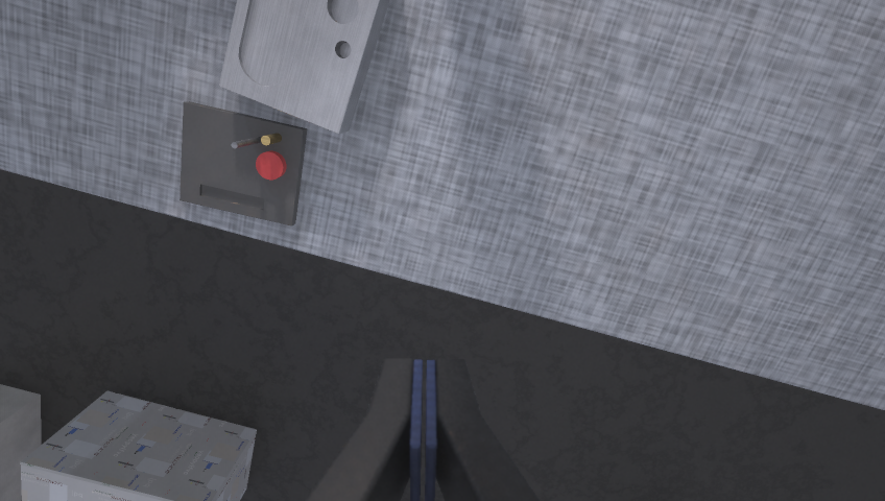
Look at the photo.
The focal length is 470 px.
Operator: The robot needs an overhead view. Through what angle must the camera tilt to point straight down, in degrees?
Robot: Approximately 19°
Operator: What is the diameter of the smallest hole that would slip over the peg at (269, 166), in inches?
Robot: Approximately 0.9 in
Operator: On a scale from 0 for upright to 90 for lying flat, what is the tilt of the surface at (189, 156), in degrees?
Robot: Approximately 90°
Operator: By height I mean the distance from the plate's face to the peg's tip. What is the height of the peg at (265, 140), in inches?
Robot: Approximately 1.0 in
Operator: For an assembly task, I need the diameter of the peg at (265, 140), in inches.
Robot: Approximately 0.3 in
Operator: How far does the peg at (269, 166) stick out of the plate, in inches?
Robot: Approximately 0.3 in
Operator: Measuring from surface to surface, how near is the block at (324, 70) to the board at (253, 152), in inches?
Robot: Approximately 0.5 in
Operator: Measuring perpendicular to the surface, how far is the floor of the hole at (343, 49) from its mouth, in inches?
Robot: Approximately 0.5 in
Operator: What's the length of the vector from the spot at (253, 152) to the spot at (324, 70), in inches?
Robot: Approximately 4.0 in
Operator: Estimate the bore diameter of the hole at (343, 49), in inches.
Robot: Approximately 0.5 in
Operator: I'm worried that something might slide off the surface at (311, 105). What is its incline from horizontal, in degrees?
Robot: Approximately 0°
